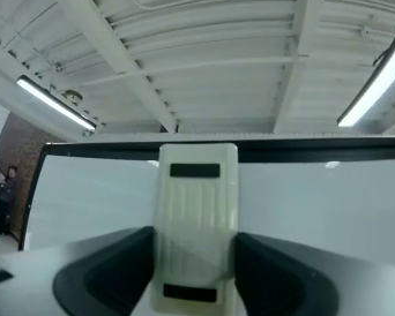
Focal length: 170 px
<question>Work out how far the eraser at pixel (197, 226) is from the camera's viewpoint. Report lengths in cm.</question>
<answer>Around 10.0 cm.</answer>
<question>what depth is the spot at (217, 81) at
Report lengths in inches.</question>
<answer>The camera is 68.9 in from the spot at (217, 81).</answer>
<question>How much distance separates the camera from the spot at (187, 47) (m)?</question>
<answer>Estimated at 1.354 m.</answer>
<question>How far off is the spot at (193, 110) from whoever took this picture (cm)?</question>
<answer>The camera is 236.0 cm from the spot at (193, 110).</answer>
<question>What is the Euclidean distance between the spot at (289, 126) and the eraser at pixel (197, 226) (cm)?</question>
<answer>Close to 259.9 cm.</answer>
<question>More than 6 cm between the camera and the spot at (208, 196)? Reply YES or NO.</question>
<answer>YES.</answer>
